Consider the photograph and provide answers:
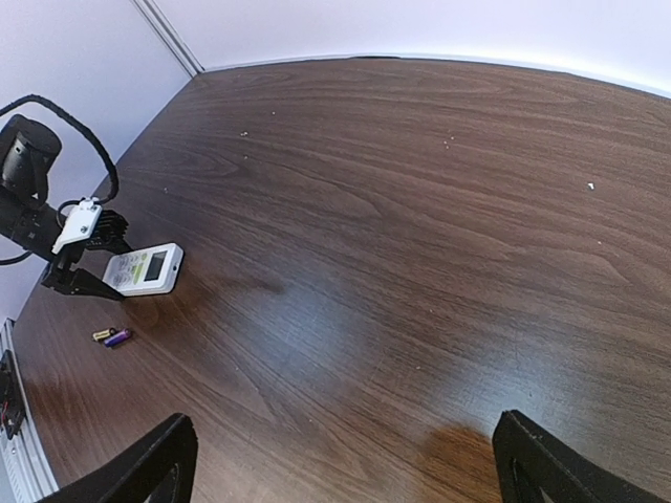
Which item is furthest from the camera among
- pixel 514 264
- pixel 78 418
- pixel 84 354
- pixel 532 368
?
pixel 84 354

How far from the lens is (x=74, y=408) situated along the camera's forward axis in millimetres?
320

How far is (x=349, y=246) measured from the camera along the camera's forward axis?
29.5 centimetres

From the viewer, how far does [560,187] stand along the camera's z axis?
248 mm

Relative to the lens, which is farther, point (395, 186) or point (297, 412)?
point (395, 186)

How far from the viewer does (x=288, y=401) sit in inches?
9.55

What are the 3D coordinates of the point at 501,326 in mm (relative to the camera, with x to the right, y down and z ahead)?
(107, 51, 216)

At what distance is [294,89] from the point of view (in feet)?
1.554

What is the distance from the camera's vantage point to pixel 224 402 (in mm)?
259

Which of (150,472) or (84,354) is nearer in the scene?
(150,472)

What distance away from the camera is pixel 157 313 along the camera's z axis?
34.1 cm

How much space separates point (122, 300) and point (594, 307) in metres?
0.470

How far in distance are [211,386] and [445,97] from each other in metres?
0.365

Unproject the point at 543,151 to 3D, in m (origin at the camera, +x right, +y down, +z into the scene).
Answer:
(0.179, -0.086, 0.270)

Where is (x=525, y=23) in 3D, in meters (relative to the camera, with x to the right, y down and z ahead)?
(0.212, -0.259, 0.312)

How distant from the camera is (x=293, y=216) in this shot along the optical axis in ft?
1.104

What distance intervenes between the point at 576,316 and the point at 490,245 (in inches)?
3.27

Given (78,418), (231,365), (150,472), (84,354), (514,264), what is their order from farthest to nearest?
1. (84,354)
2. (78,418)
3. (231,365)
4. (514,264)
5. (150,472)

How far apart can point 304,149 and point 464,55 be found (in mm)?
237

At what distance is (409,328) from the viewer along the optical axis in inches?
9.46

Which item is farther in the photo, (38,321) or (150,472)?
(38,321)

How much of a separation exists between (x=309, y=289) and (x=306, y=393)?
84mm

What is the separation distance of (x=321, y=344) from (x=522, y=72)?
1.168 ft
